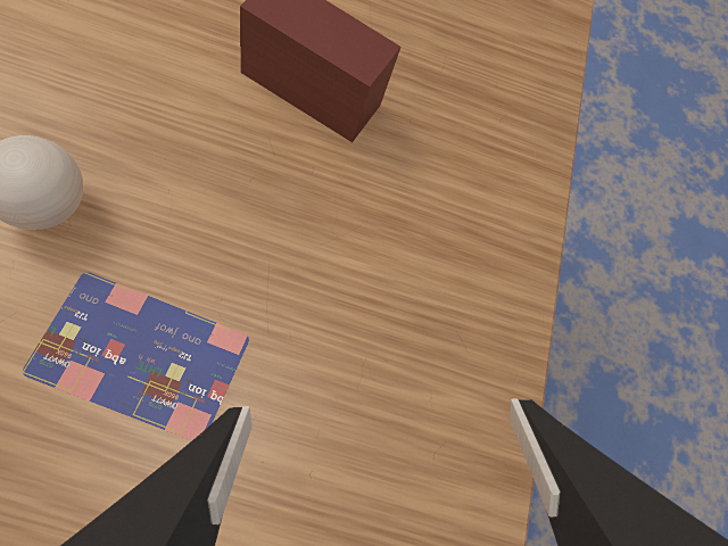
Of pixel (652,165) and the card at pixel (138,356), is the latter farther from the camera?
No.

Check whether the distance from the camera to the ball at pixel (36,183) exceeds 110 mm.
Yes.

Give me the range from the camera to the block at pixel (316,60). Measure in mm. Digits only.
285

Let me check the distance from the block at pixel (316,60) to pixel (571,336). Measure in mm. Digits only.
977

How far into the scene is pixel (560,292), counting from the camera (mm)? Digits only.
1153

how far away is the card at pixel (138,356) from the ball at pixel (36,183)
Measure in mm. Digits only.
87

